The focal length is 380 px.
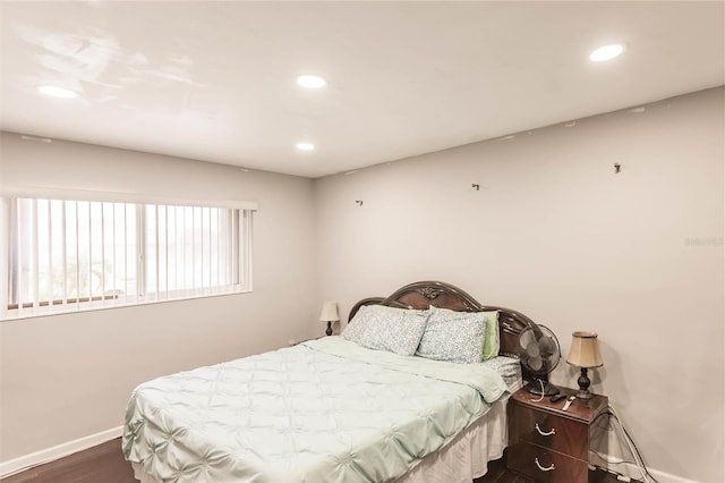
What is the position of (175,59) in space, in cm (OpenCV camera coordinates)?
(-85, -82, 171)

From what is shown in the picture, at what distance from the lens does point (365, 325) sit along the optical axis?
3.54 metres

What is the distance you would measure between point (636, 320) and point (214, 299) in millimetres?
3515

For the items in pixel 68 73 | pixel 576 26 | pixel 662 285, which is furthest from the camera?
pixel 662 285

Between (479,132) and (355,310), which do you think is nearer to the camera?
(479,132)

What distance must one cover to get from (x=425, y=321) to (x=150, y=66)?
101 inches

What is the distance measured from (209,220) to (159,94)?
6.27 ft

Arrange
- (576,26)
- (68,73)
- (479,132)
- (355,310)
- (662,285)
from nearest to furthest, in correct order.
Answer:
(576,26), (68,73), (662,285), (479,132), (355,310)

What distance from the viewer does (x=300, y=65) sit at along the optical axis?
1.79 meters

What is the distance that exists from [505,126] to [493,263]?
109 centimetres

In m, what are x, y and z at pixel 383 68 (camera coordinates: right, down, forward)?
(0.10, -0.84, 1.84)

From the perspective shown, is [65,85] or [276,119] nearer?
[65,85]

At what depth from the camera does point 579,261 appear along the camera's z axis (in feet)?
8.84

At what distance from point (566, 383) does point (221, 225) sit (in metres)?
3.43

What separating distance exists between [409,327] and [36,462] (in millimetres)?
2938

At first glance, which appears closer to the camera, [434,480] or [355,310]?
[434,480]

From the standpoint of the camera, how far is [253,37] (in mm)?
1553

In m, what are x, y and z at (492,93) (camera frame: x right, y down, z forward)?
(0.74, -0.85, 2.18)

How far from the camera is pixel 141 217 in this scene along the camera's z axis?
337cm

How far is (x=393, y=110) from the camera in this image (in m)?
2.43

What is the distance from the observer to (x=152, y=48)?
5.29 ft

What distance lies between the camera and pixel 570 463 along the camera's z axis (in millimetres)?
2285

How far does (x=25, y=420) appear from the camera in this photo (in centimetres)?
276
